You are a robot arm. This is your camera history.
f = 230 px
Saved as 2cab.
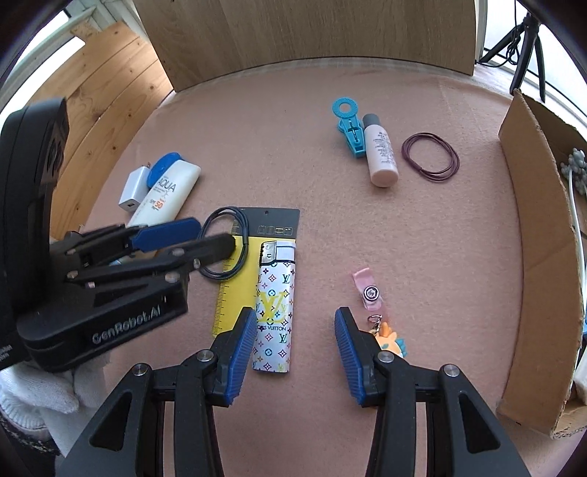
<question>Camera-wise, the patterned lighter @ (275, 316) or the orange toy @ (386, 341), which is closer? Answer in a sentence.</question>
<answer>The orange toy is closer to the camera.</answer>
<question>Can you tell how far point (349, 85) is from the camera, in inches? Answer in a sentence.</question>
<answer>Its depth is about 8.0 inches.</answer>
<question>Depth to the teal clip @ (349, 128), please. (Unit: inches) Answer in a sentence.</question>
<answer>The teal clip @ (349, 128) sits about 6.1 inches away.</answer>
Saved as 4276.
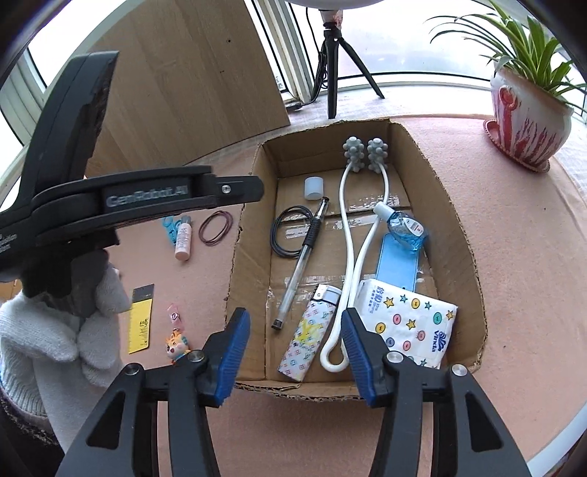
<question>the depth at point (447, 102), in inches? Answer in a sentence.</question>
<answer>It's 12.7 inches away.</answer>
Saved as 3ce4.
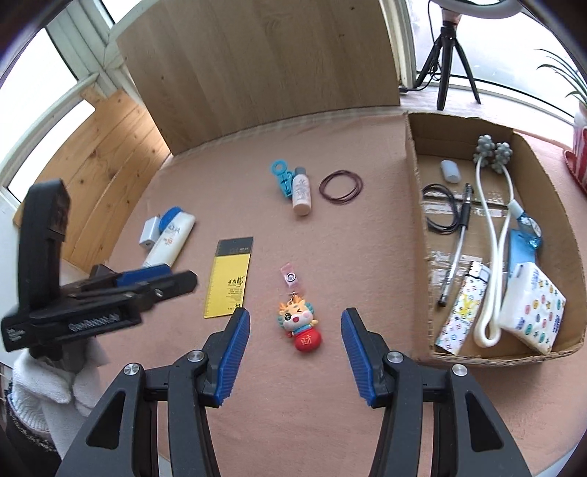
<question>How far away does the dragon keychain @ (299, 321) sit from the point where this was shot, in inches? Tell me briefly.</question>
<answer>7.1 inches, roughly.</answer>
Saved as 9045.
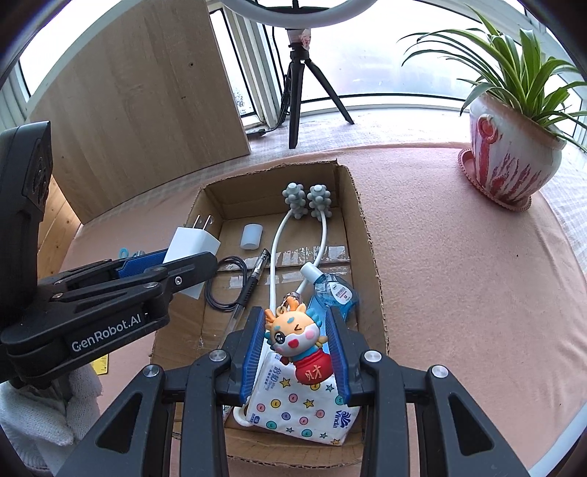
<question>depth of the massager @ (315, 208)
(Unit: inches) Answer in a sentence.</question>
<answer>It's about 9.4 inches away.</answer>
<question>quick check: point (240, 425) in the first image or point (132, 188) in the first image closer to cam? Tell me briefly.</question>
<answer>Going with point (240, 425) in the first image.</answer>
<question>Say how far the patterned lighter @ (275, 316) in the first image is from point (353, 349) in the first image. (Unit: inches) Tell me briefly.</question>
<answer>roughly 2.3 inches</answer>
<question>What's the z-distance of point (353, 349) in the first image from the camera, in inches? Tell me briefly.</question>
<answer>Maybe 3.2 inches.</answer>
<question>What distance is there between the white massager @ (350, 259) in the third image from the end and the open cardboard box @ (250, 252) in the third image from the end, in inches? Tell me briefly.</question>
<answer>Best guess: 3.4 inches.</answer>
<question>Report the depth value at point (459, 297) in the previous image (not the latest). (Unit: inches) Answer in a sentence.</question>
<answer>That's 5.7 inches.</answer>
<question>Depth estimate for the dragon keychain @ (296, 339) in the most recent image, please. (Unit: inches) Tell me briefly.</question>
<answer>Roughly 4.1 inches from the viewpoint.</answer>
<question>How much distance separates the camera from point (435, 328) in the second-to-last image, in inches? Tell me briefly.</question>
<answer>5.8 inches, roughly.</answer>
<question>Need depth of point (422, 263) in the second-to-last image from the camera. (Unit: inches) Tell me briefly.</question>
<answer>5.8 inches.</answer>
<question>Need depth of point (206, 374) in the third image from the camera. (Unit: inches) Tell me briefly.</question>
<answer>Depth: 2.7 inches.</answer>
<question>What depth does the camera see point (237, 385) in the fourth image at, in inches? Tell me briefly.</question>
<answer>Roughly 2.6 inches from the viewpoint.</answer>
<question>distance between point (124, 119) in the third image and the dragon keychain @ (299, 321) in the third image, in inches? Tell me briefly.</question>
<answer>About 25.4 inches.</answer>
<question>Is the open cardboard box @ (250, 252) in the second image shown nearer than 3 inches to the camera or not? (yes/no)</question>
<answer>No.</answer>
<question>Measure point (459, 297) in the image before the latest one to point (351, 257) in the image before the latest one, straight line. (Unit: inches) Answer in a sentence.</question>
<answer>I get 4.3 inches.</answer>
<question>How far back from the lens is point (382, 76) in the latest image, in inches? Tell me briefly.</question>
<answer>Somewhere near 15.1 inches.</answer>
